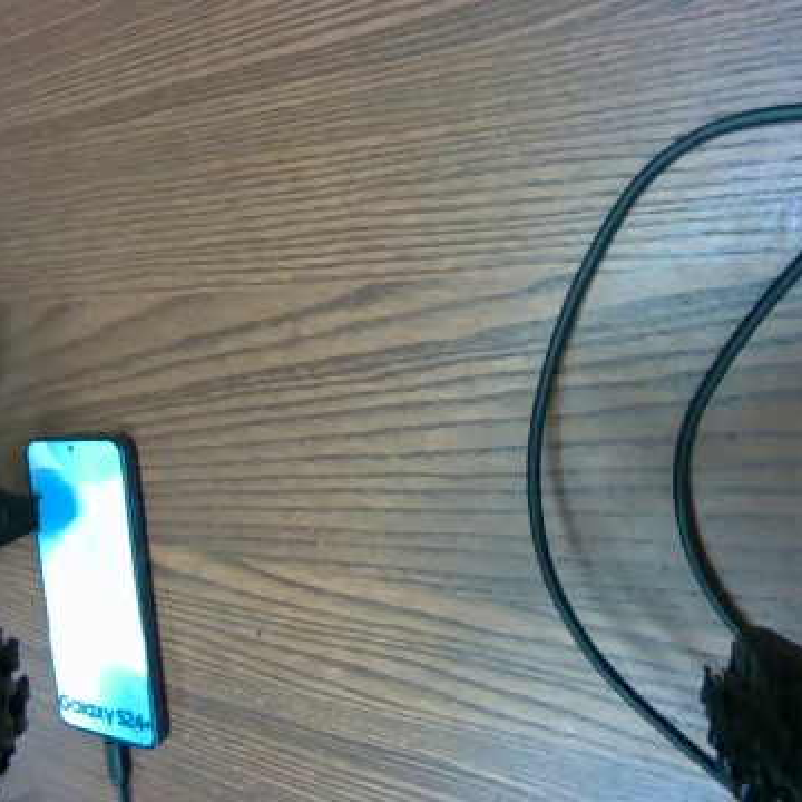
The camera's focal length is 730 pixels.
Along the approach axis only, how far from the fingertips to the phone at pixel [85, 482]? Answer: About 235 mm.
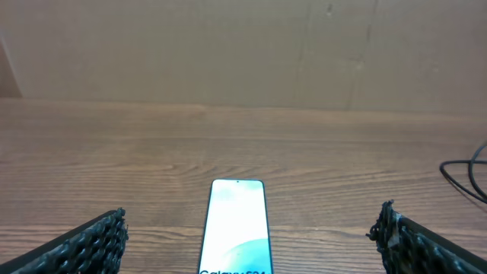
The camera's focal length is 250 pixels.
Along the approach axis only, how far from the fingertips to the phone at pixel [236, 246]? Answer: About 115 mm.
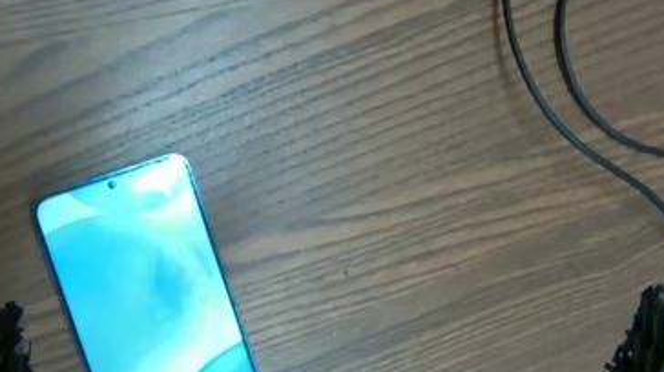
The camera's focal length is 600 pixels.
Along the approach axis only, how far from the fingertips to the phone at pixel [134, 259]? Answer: About 157 mm.
